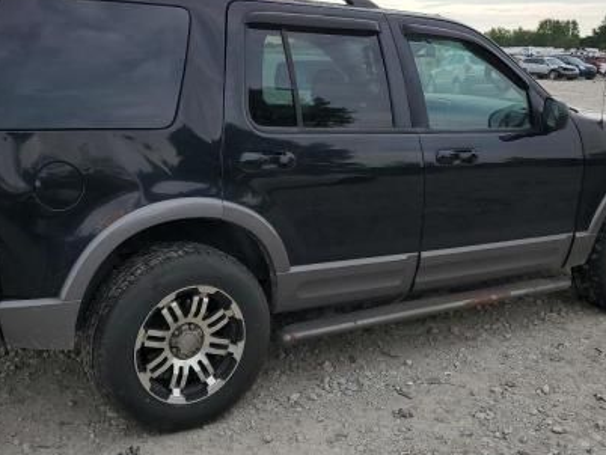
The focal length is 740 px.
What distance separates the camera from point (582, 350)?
425cm

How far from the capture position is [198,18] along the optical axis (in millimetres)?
3186

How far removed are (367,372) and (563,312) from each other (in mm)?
1621

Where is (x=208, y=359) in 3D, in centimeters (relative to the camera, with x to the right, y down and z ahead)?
(-42, 58, 327)

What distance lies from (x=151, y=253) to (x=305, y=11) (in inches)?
53.9

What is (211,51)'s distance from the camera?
126 inches

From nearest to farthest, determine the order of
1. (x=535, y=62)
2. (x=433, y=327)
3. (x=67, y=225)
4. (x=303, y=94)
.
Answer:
(x=67, y=225) → (x=303, y=94) → (x=433, y=327) → (x=535, y=62)

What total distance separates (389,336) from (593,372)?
3.62 feet

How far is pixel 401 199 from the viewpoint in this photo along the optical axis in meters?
3.66

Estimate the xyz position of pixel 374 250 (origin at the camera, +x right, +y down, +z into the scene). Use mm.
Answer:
(353, 114, 3652)

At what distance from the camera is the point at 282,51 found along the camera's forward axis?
3394 mm

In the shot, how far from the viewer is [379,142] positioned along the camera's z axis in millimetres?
3579

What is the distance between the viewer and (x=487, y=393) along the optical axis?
12.2 feet

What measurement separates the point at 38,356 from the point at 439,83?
257cm

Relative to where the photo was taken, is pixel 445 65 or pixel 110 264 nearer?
pixel 110 264

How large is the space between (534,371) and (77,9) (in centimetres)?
290

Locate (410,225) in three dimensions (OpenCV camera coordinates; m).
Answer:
(0.54, -0.01, 3.72)

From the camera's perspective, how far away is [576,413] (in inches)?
139

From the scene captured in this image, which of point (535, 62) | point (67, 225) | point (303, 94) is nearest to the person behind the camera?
point (67, 225)

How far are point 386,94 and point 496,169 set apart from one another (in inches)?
30.1

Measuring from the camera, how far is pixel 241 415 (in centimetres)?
344
